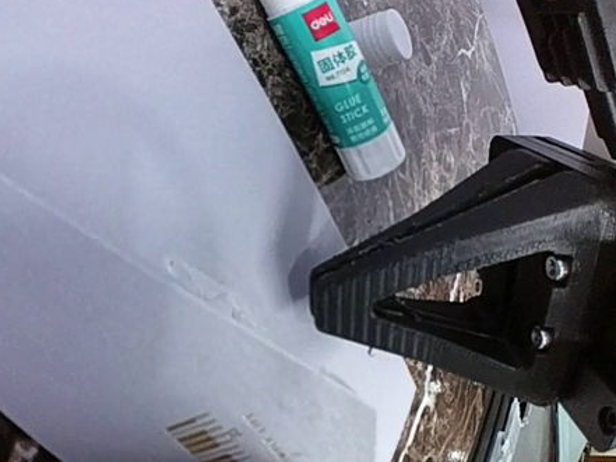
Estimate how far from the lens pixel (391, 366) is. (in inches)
It's roughly 7.7 in from the lens.
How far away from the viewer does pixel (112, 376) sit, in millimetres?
Roughly 92 mm.
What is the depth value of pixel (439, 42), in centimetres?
It's roughly 31.4 cm from the lens.
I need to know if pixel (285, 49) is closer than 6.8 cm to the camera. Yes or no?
No.
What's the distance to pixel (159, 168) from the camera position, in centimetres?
Its depth is about 11.0 cm.
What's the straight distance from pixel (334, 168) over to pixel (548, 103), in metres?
Approximately 0.537 m.
